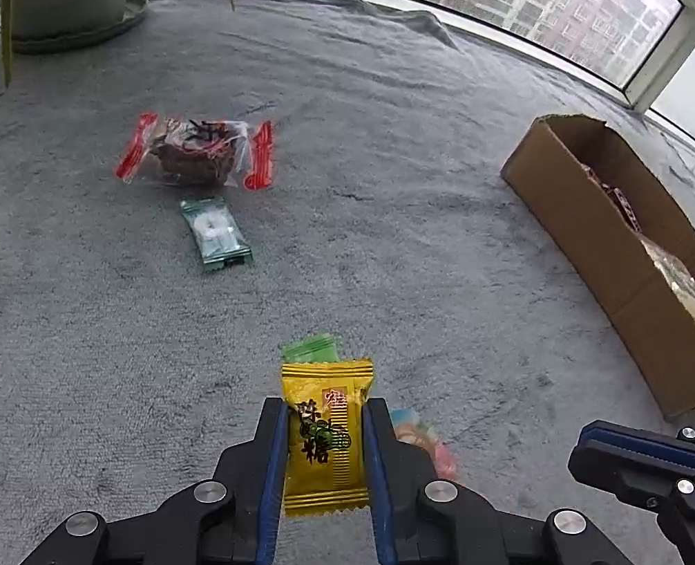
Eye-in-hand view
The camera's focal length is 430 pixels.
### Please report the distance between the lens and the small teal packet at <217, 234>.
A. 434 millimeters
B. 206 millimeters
B. 206 millimeters

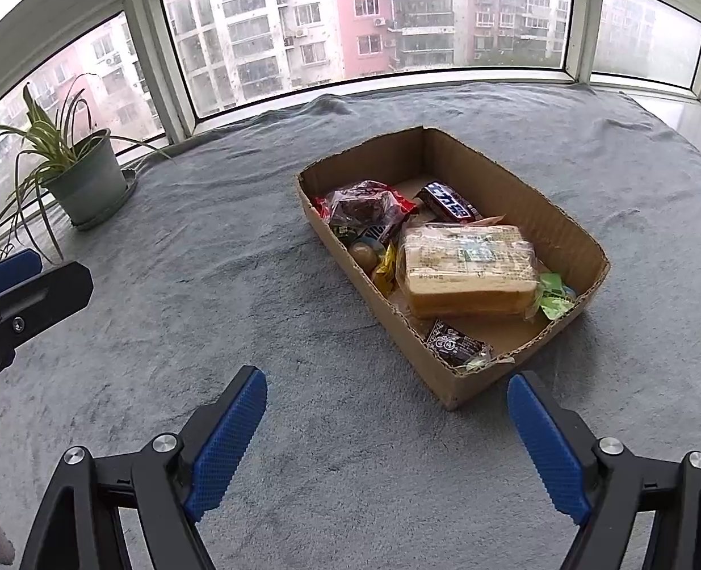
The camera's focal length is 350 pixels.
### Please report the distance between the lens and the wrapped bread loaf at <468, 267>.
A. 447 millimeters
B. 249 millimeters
B. 249 millimeters

